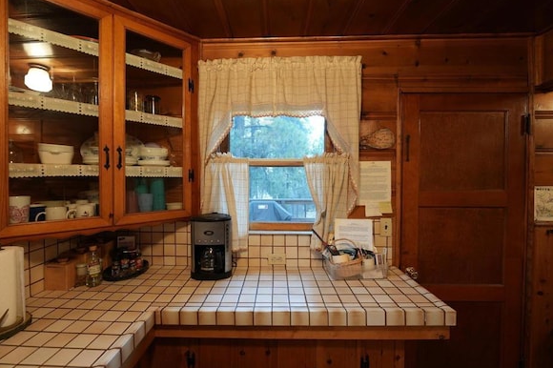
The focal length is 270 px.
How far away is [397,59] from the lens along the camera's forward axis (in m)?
1.60

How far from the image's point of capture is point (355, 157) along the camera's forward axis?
5.08 feet

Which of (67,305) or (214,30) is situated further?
(214,30)

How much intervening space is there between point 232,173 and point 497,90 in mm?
1618

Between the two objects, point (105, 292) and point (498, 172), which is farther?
point (498, 172)

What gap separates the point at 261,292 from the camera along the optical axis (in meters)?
1.28

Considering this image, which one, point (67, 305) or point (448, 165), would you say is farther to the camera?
point (448, 165)

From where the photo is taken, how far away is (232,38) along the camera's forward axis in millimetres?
1575

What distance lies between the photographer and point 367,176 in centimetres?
161

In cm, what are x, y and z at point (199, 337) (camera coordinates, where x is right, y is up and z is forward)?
(-33, -66, 114)

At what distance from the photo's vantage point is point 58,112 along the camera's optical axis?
3.72 ft

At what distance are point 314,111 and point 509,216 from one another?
4.29 ft

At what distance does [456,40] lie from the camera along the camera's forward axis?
1.60m

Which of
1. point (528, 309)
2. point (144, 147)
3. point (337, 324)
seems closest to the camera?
point (337, 324)

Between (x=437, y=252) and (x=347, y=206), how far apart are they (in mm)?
613

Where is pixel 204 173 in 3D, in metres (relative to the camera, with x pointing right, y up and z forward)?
(-0.42, 0.06, 1.55)

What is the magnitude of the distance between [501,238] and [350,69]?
4.42 feet

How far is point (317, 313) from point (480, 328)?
3.97 feet

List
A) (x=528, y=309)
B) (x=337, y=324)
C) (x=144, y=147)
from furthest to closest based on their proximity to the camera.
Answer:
(x=528, y=309) > (x=144, y=147) > (x=337, y=324)

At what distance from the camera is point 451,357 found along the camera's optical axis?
5.37ft

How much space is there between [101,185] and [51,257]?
1.71ft

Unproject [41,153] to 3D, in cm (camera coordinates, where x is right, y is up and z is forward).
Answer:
(-99, 13, 109)

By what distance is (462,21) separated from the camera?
145 centimetres
